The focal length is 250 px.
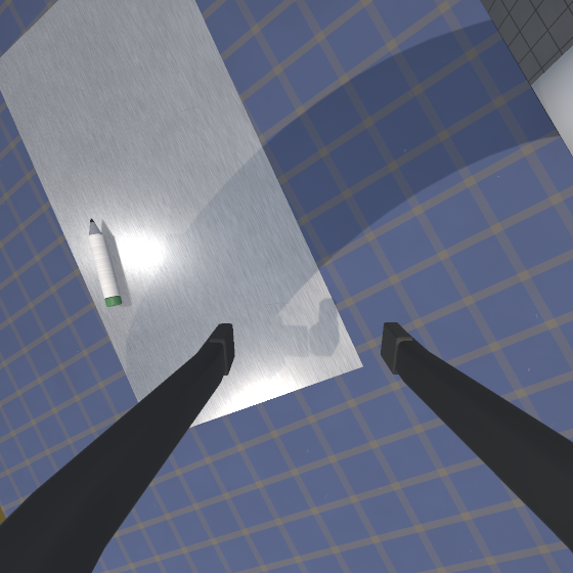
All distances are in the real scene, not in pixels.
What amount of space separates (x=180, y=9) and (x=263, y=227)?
200 mm

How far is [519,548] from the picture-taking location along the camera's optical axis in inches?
7.66

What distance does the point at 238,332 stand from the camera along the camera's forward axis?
0.754 ft

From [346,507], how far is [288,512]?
0.179ft

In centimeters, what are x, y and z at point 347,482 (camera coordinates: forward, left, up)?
(22.0, -5.3, -17.0)

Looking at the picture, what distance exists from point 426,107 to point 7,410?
530mm

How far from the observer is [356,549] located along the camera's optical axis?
8.78 inches

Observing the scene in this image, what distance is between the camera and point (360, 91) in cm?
19.3

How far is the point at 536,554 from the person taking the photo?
19.2 centimetres

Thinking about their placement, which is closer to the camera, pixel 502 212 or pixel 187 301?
pixel 502 212

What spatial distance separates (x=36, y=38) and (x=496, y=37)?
0.406 m

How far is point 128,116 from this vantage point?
0.236 metres

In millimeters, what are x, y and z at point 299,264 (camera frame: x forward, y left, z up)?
(213, -11, 18)

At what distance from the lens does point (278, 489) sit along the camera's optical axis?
0.770ft

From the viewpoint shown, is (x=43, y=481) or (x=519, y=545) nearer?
(x=519, y=545)

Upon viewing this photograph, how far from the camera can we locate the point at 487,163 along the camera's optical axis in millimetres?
179

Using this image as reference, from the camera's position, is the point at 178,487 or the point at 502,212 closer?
the point at 502,212
